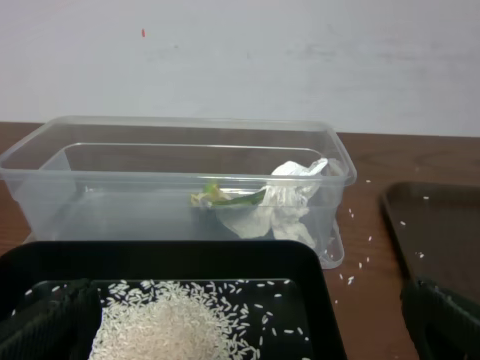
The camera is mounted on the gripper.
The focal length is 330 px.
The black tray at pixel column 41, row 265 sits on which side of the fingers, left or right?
Hmm, left.

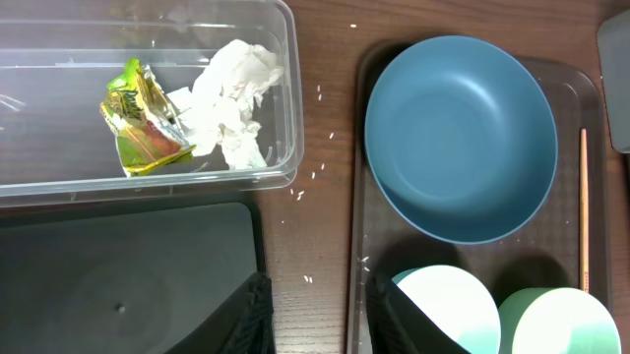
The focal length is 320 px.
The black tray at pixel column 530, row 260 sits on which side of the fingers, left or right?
Hmm, right.

